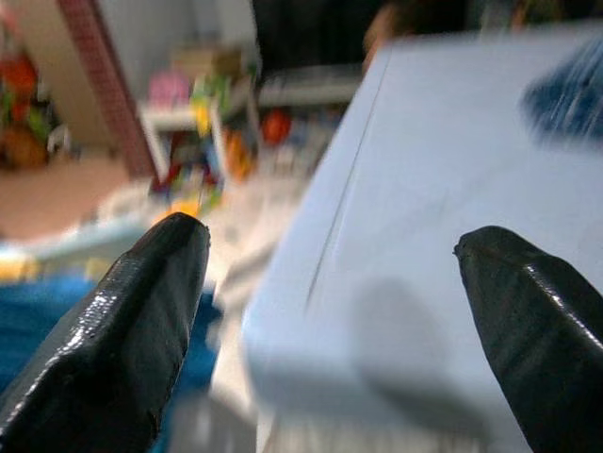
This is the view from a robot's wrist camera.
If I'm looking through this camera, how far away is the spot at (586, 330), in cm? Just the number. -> 6
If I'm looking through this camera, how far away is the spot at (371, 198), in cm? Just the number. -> 25
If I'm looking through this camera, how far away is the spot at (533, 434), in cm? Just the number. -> 7
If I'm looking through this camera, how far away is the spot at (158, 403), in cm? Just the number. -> 7
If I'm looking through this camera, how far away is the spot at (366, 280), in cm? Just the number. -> 18
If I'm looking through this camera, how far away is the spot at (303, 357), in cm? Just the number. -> 15
